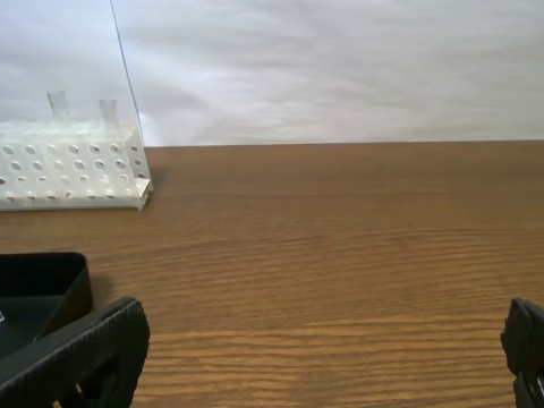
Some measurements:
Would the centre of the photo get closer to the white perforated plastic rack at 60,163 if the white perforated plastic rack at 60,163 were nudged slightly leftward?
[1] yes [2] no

[2] no

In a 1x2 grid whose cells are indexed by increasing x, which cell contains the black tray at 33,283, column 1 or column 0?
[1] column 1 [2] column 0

[2] column 0

